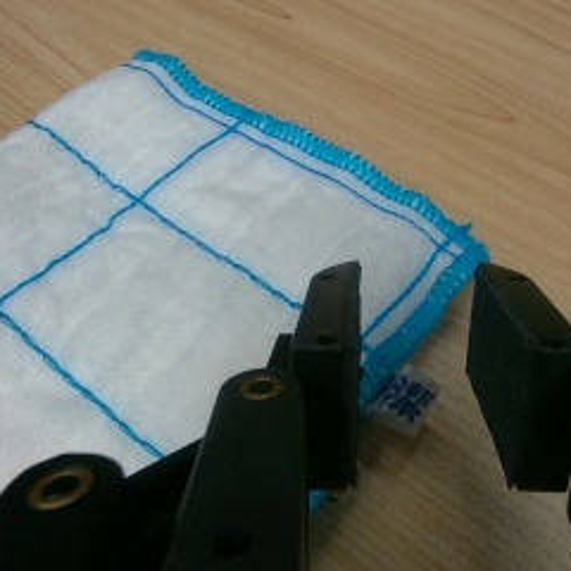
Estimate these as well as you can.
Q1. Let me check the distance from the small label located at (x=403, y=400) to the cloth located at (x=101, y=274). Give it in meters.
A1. 0.09 metres or so.

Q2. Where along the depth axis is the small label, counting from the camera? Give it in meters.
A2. The small label sits about 0.13 metres away.

